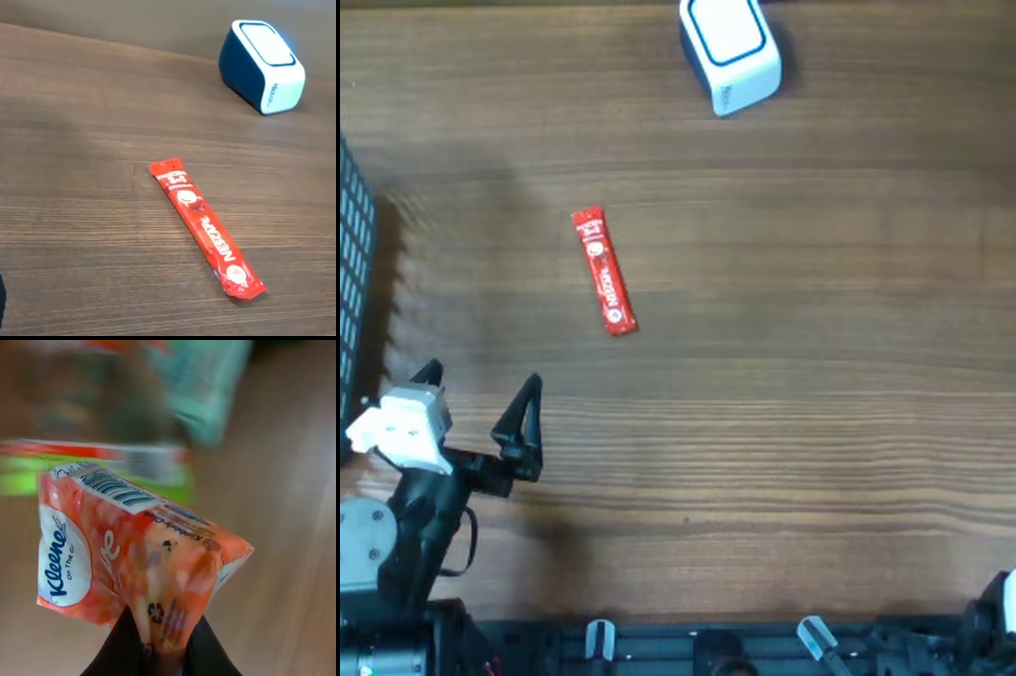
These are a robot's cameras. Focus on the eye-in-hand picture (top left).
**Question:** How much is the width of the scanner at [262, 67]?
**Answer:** 14.1 centimeters

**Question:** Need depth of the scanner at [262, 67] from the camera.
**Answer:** 51.5 centimeters

